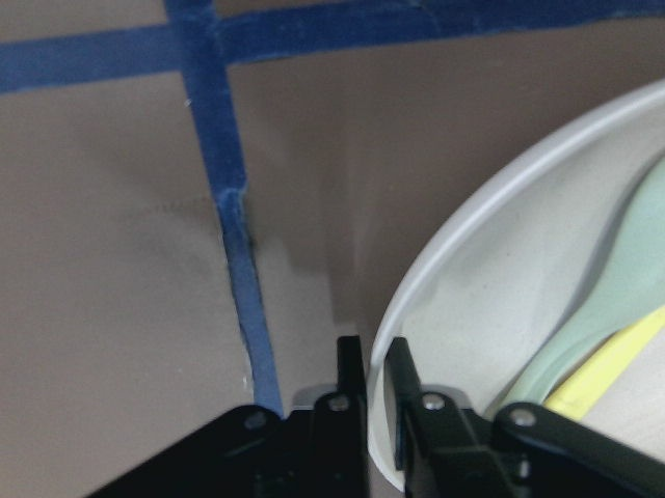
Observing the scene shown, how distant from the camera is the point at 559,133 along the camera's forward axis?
14.0cm

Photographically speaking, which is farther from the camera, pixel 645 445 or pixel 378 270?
pixel 645 445

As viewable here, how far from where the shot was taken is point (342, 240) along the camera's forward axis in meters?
0.15

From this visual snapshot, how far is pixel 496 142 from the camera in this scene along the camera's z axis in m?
0.14

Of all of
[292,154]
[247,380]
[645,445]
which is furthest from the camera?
[645,445]

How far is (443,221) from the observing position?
5.94 inches

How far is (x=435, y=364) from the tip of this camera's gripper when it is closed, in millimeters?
32

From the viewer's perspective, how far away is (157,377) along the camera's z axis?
165 millimetres

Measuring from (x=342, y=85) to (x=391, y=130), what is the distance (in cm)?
1.8

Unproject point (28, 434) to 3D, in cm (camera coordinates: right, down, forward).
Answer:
(-10.9, 6.6, 16.9)

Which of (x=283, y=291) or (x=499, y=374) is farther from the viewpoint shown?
(x=499, y=374)

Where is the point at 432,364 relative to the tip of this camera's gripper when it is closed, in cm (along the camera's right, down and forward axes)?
(2.2, 0.5, 2.0)

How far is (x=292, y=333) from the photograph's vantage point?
0.544 feet

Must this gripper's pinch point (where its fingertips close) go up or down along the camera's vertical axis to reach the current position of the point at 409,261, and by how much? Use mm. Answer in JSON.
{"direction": "up", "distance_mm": 34}

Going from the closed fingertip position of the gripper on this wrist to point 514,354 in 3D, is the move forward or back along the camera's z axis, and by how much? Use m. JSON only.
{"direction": "forward", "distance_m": 0.026}

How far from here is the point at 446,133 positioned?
133 millimetres

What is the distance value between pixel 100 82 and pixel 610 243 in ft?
0.51

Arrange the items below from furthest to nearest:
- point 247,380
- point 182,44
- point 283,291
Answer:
point 247,380, point 283,291, point 182,44

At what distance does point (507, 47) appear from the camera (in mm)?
123

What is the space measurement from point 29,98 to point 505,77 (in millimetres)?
115

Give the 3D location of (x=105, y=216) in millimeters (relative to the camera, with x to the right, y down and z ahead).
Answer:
(-62, -8, 127)

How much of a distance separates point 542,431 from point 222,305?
3.82 inches

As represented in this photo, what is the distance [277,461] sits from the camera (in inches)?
4.09

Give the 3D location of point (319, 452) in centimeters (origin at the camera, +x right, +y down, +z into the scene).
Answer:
(-0.4, 3.7, 8.7)

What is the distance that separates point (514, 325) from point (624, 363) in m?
0.06

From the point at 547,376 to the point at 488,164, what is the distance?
0.10m

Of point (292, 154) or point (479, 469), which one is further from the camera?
point (292, 154)
